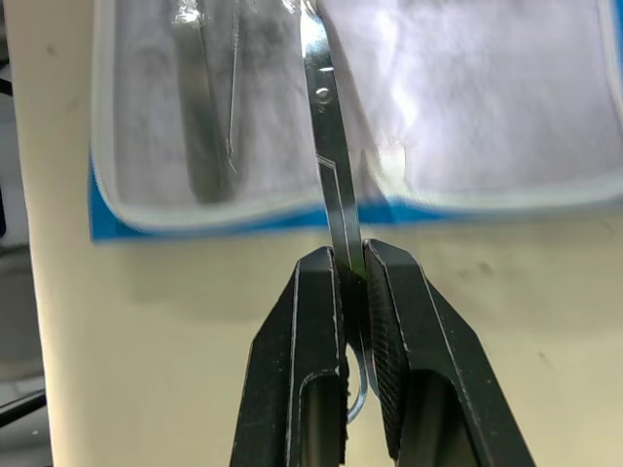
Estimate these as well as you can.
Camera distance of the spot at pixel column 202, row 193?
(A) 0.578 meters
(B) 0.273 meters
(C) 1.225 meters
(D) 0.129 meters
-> D
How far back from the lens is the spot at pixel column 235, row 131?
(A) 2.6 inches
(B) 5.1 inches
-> B
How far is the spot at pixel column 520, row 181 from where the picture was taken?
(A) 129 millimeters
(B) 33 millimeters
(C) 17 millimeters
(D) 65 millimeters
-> A
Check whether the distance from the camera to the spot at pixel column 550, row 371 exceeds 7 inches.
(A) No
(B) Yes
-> A
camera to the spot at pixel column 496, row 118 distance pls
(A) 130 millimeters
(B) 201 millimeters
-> A
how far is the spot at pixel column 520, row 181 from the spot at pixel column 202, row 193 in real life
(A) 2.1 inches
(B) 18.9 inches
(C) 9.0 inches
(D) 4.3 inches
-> D
